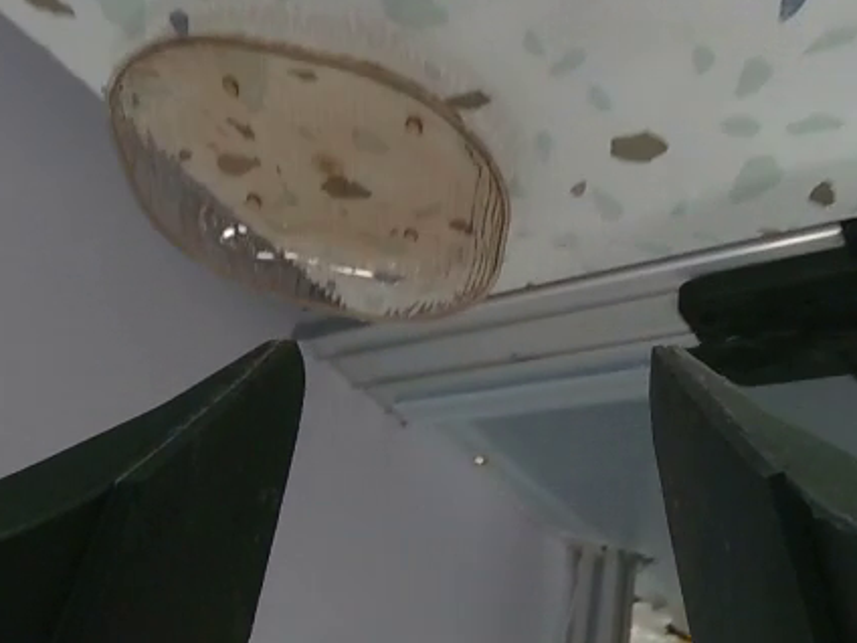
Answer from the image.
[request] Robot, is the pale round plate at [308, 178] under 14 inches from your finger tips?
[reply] Yes
